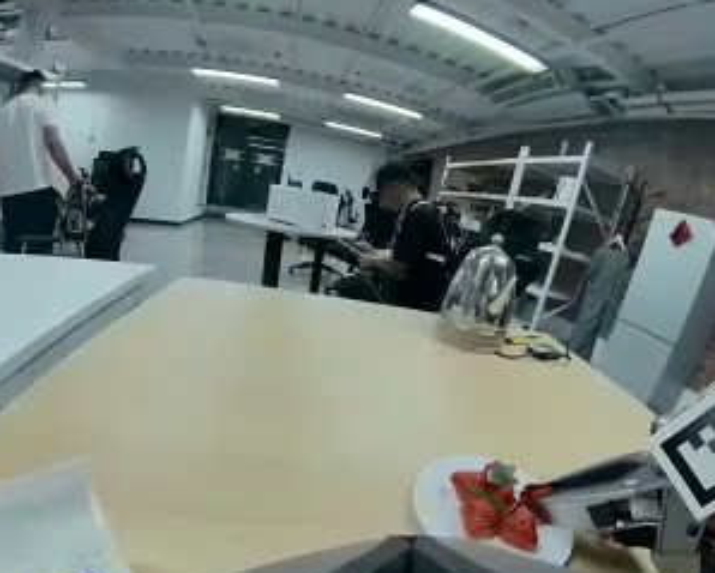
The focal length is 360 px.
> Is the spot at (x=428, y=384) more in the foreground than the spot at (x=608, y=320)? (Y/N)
Y.
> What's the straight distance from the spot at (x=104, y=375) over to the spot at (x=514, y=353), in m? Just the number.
0.741
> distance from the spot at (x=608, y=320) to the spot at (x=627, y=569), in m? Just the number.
2.826
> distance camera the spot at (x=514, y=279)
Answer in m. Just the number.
0.705
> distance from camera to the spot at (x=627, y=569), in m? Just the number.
0.204
